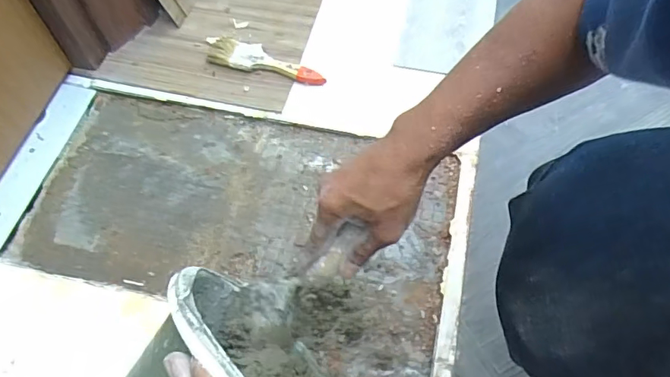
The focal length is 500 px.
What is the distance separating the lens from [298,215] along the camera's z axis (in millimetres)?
693

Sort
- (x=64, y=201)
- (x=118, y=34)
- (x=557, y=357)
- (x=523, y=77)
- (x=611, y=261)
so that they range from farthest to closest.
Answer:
(x=118, y=34)
(x=64, y=201)
(x=523, y=77)
(x=557, y=357)
(x=611, y=261)

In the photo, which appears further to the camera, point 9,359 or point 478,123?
point 9,359

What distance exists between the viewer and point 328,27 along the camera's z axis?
833mm

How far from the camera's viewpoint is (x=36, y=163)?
720mm

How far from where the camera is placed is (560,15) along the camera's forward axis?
369 millimetres

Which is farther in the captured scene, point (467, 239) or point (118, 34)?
point (118, 34)

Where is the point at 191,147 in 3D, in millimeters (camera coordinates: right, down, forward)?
(-214, -62, 744)

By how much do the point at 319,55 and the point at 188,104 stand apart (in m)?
0.220

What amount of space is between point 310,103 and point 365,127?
0.094 m

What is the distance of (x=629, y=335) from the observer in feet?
0.657

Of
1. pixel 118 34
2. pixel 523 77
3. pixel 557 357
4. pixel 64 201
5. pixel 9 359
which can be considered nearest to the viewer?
pixel 557 357

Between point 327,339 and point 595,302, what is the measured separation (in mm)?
436

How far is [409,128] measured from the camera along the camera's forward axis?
0.422m

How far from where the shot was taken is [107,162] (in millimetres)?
732

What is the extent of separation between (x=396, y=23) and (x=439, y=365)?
543 millimetres

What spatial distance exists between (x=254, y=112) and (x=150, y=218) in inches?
8.60

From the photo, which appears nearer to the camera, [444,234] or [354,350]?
[354,350]

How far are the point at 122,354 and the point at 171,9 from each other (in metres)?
0.544

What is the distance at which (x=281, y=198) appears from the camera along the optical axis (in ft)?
2.300

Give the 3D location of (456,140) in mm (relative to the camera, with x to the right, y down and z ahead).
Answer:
(100, -40, 412)

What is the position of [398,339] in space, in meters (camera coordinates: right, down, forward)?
(0.077, 0.184, 0.607)

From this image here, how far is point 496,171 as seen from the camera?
0.705 metres
